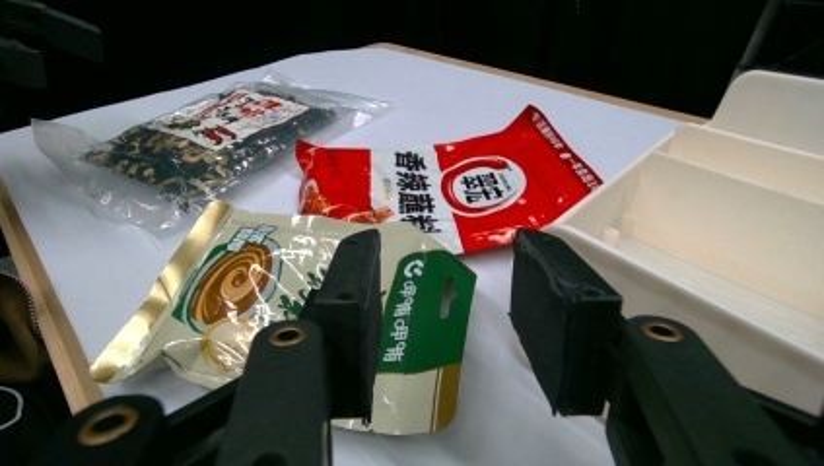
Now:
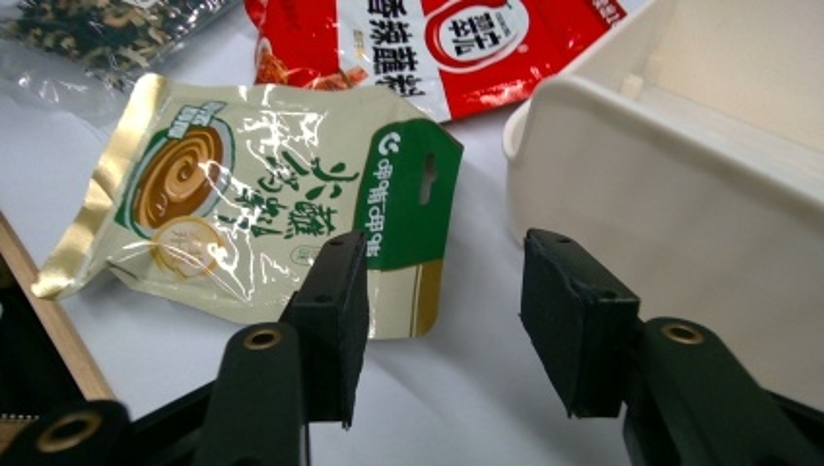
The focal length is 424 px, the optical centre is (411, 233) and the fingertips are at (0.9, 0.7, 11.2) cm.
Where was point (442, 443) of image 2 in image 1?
out of view
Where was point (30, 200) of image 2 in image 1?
[90, 296]
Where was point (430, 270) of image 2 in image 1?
[450, 372]
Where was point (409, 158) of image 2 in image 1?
[431, 280]
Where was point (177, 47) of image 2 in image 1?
[236, 181]
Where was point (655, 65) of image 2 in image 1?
[628, 221]
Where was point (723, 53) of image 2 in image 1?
[680, 216]
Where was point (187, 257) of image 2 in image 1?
[231, 352]
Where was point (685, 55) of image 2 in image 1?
[651, 215]
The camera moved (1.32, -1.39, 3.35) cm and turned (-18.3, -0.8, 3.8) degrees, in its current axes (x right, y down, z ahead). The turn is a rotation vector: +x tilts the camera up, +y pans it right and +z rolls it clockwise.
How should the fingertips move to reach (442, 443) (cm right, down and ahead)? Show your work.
In image 1: out of view, so can't triangulate
Depth by eye ≈ 14.2 cm
Right of the camera = (x - centre x) × depth / focal length = (442 - 411) × 14.2 / 424 = 1.0 cm
Down from the camera = (y - centre y) × depth / focal length = (443 - 233) × 14.2 / 424 = 7.0 cm
From the fingertips = (right, down, depth) - fingertips = (1.0, 7.0, 14.2) - (0.9, 0.7, 11.2) = (0.1, 6.3, 3.0) cm
Would the fingertips close on that exact spot? no
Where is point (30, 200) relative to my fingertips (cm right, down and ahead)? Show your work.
In image 1: (90, 296)
Lens distortion: small
Corrected for the turn = (90, 296) rotated by (18.3, 0.8, -3.8) degrees = (101, 180)
Disparity in x = 101 - 30 = 71 px
Pixels from centre = 101 - 411 = -310 px
Depth = (focal length × move right - pixels from centre × move ahead) / disparity = (424 × 1.32 - (-310) × 3.35) / 71 = (559.68 - (-1038.5)) / 71 = 1598.18 / 71 = 22.5 cm
Right of the camera ≈ -20.4 cm
Down from the camera ≈ -1.7 cm
From the fingertips = (right, down, depth) - fingertips = (-20.4, -1.7, 22.5) - (0.9, 0.7, 11.2) = (-21.3, -2.4, 11.3) cm
Would the fingertips close on that exact spot? no
